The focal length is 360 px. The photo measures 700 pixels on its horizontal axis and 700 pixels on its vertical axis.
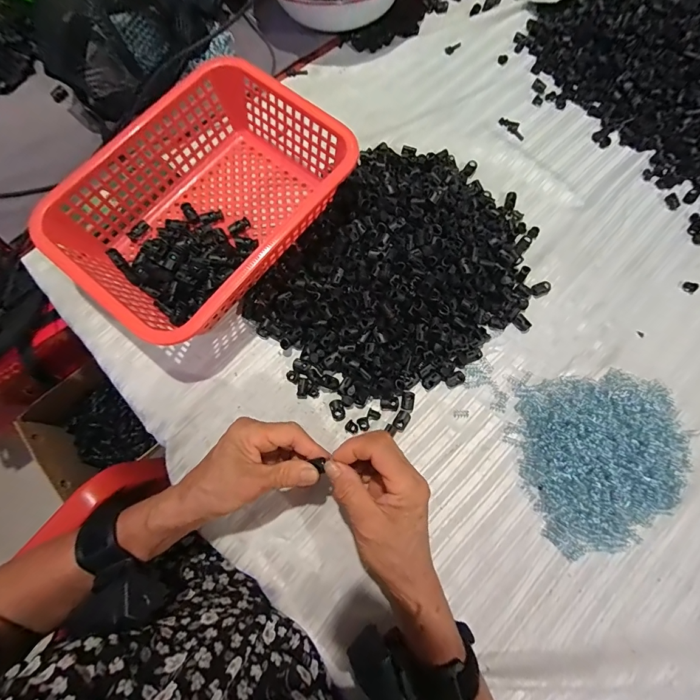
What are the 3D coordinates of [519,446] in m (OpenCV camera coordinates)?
(0.182, 0.103, 0.384)

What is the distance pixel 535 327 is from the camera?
1.383 feet

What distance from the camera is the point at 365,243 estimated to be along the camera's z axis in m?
0.40

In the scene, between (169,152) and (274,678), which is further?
(169,152)

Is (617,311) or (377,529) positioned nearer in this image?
(377,529)

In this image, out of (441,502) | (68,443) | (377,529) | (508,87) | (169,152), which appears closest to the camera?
(377,529)

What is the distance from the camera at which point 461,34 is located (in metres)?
0.56

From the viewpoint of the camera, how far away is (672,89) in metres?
0.49

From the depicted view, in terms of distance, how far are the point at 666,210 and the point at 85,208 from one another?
2.323 ft

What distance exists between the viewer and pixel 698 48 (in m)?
0.48

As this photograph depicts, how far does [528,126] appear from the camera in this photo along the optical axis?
508 millimetres

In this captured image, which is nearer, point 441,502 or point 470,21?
point 441,502

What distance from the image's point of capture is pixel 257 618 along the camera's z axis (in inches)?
11.32

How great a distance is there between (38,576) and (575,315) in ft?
1.89

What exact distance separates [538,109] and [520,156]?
93 mm

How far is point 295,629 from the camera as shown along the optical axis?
30.7 cm

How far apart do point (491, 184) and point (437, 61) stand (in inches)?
9.14

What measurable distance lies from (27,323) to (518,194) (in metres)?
0.79

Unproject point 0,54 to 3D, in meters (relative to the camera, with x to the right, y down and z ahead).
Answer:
(-0.480, -0.405, 0.493)

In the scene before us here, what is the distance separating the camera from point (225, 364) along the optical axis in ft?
1.31

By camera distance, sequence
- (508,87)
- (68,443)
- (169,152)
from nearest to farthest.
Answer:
(169,152), (508,87), (68,443)

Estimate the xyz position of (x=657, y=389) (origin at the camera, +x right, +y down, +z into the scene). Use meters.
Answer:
(0.342, 0.044, 0.400)

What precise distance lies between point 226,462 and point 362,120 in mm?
488
